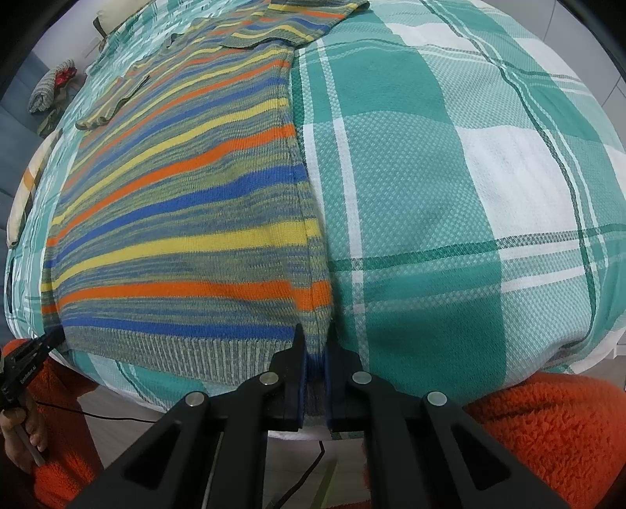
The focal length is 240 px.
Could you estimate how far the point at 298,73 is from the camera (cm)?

13.5 centimetres

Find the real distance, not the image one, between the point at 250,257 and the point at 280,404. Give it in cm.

7.3 centimetres

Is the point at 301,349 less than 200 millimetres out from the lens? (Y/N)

Y

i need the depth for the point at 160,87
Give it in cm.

17.1 centimetres

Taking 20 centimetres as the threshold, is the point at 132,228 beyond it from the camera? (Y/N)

N

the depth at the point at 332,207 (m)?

0.114 metres

